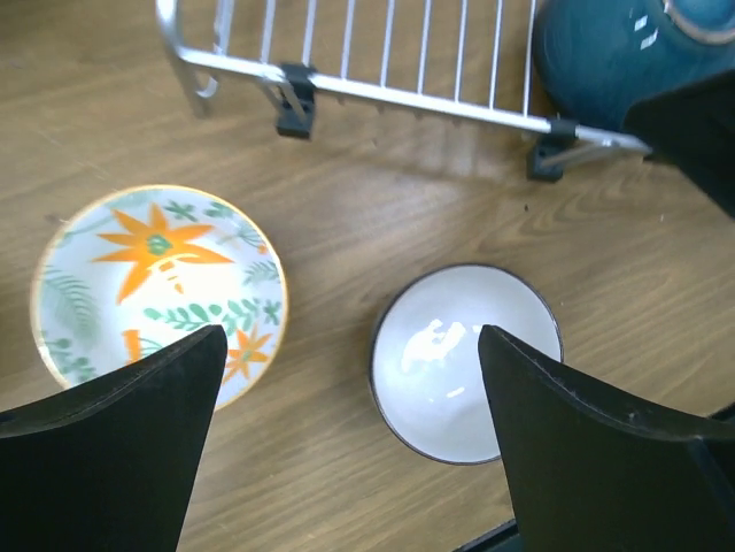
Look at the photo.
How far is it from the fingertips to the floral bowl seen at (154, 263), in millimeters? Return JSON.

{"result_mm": 168}

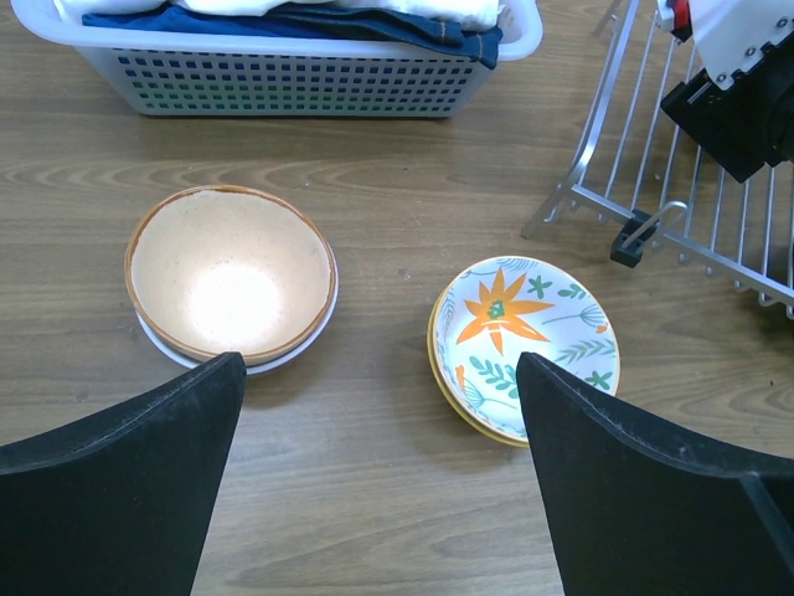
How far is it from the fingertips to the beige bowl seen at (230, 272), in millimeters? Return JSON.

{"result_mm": 203}

